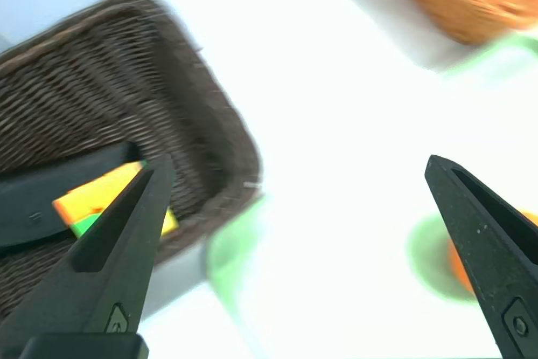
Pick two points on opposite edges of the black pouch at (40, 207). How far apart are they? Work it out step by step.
Actual size ≈ 6.3 cm
Edge pixels: (31, 168), (49, 241)
Size in the image = √((49 − 31)² + (241 − 168)²) = 75 px
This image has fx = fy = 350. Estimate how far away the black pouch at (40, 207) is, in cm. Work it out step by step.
Distance = focal length × actual size ÷ size in the image = 350 × 6.3 ÷ 75 = 29.4 cm
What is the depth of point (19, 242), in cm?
27.9
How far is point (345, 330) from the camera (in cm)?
28.2
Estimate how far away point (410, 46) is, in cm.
35.5
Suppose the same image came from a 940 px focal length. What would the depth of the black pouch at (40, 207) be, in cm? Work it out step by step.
Distance = focal length × actual size ÷ size in the image = 940 × 6.3 ÷ 75 = 79.0 cm
